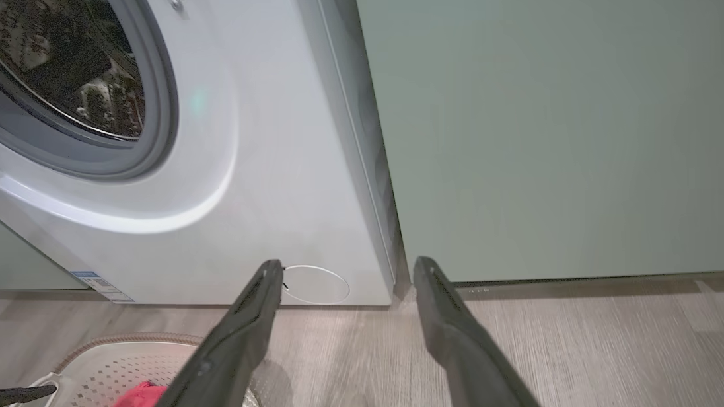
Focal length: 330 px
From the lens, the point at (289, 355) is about 51.4 cm away.
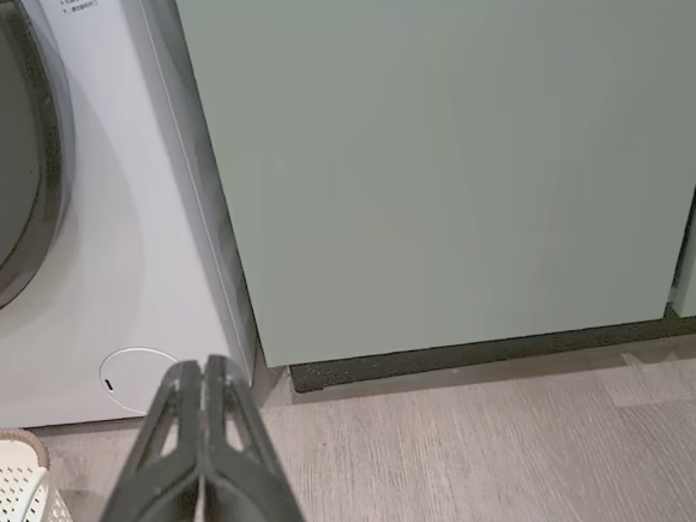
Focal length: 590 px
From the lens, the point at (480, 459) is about 66.8 cm away.
